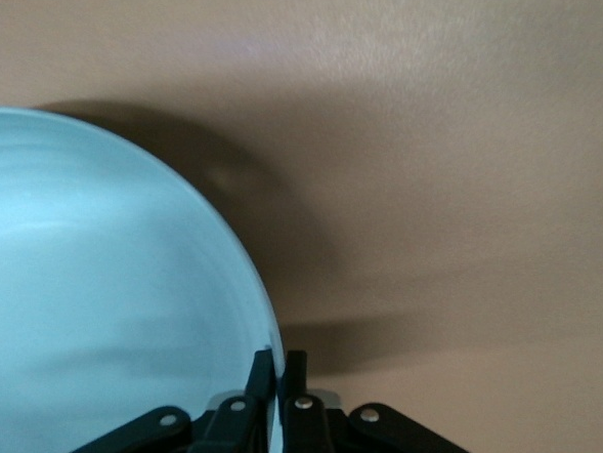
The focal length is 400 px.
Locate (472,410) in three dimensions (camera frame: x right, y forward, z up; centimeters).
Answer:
(7.9, 18.1, -8.5)

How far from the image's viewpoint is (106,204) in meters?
0.152

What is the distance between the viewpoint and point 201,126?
0.474 feet

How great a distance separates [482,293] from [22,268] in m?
0.190

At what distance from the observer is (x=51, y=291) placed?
16.6 cm

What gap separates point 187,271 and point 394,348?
0.094m

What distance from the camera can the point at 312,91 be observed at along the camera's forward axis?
5.47 inches

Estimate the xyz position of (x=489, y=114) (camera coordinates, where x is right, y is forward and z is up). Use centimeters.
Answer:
(6.7, 14.0, 4.0)

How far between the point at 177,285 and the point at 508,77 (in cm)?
14.7

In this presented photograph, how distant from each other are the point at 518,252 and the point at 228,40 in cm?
13.5

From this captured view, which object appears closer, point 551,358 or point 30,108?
point 30,108

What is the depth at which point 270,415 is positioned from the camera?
0.134 metres

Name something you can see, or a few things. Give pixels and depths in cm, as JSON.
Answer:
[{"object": "blue plate", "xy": [100, 306], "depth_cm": 16.7}]

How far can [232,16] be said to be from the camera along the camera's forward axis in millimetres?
132

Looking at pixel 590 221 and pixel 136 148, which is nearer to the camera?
pixel 136 148

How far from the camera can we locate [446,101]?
13.9cm

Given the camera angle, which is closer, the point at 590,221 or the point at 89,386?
the point at 590,221

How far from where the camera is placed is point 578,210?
150 mm
